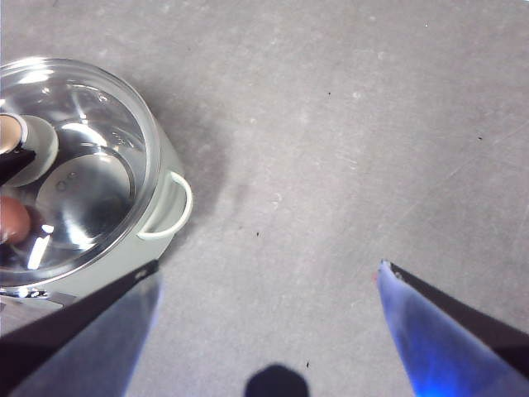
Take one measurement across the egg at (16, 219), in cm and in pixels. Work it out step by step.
True size ≈ 5.3 cm
Edge pixels: (16, 198), (16, 244)
Size in the image = 244 - 198 = 46 px
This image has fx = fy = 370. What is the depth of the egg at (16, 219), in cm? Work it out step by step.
Distance = focal length · true size / size in the image = 370 · 5.3 / 46 = 42.6 cm
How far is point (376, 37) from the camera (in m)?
0.584
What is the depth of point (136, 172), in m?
0.468
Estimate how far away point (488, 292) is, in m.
0.464
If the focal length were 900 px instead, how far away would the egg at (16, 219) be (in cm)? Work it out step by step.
Distance = focal length · true size / size in the image = 900 · 5.3 / 46 = 103.7 cm
